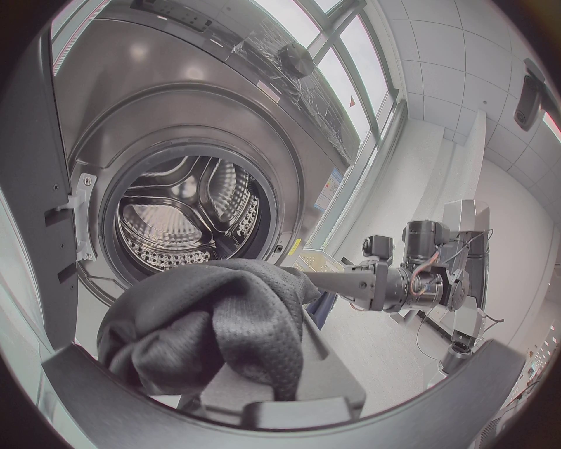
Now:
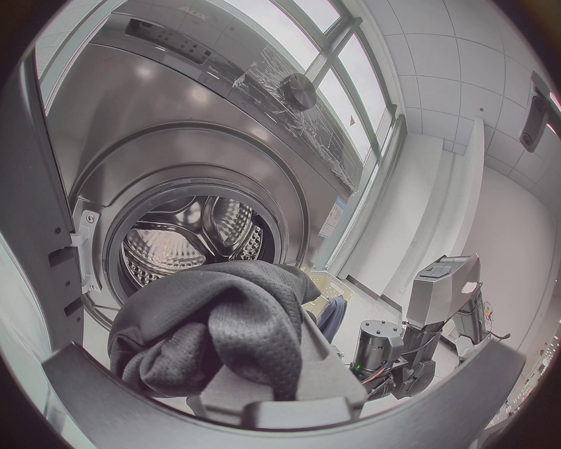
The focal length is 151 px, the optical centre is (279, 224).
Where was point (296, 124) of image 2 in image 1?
[293, 90]
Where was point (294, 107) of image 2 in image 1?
[291, 73]
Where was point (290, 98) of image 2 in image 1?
[287, 65]
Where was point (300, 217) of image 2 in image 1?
[297, 185]
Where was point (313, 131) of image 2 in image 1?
[310, 99]
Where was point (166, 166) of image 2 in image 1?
[164, 126]
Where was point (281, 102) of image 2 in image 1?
[278, 68]
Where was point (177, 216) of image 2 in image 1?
[173, 189]
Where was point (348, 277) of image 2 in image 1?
[343, 259]
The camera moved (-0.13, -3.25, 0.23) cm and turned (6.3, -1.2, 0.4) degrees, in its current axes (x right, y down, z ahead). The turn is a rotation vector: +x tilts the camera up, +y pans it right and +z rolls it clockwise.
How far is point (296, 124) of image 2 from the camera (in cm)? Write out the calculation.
Match in image 1: (293, 90)
Lens distortion: too large to triangulate
Depth by eye ≈ 20.7 cm
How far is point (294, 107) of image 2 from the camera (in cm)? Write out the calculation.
Match in image 1: (291, 73)
Lens distortion: too large to triangulate
Depth by eye ≈ 19.0 cm
